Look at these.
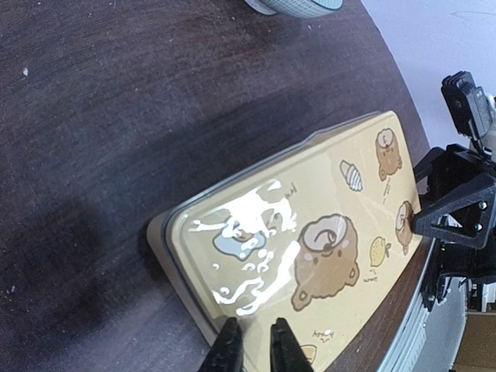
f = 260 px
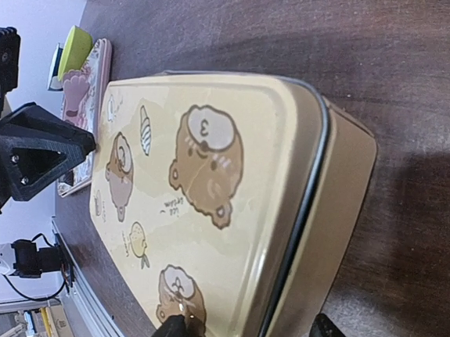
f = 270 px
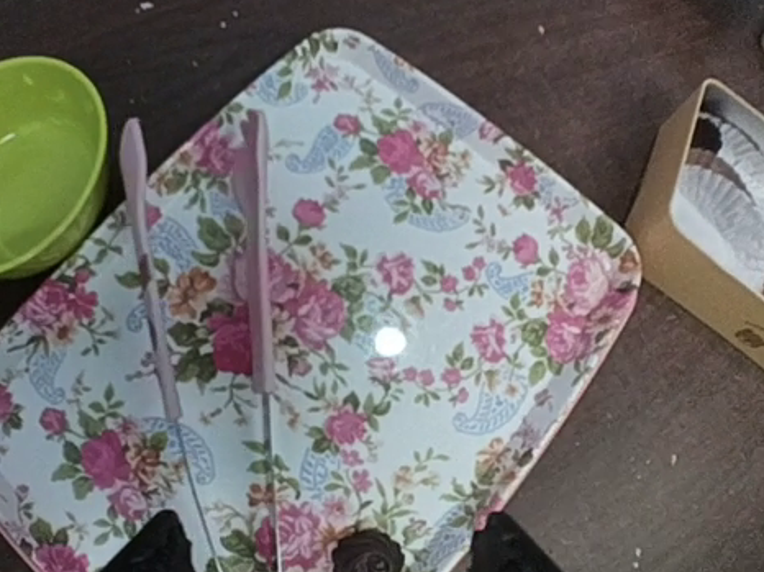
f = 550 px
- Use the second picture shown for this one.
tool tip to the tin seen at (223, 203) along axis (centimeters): 0.5
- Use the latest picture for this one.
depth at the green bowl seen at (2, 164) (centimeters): 25.8
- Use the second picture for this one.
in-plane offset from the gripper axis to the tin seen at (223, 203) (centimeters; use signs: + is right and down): (-0.7, -5.2)
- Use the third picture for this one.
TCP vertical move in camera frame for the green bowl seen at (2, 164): up
